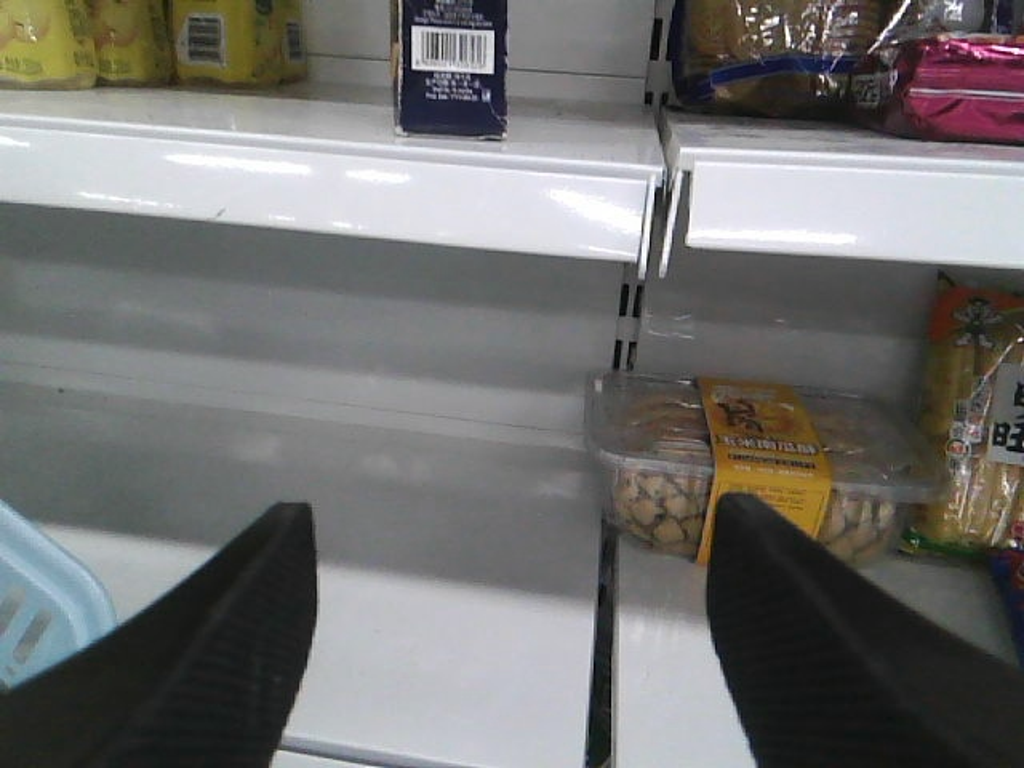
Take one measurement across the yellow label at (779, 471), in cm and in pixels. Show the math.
Real span ≈ 7.2 cm
Edge pixels: (716, 471), (830, 472)
Apparent span = √((830 − 716)² + (472 − 471)²) = 114 px
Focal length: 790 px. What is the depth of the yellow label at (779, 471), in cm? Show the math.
Distance from the camera = focal length × real span / apparent span = 790 × 7.2 / 114 = 49.9 cm
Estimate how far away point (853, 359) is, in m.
0.64
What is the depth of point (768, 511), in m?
0.11
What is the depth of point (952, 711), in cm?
6.6
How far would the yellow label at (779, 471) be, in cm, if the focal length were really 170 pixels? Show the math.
Distance from the camera = focal length × real span / apparent span = 170 × 7.2 / 114 = 10.7 cm
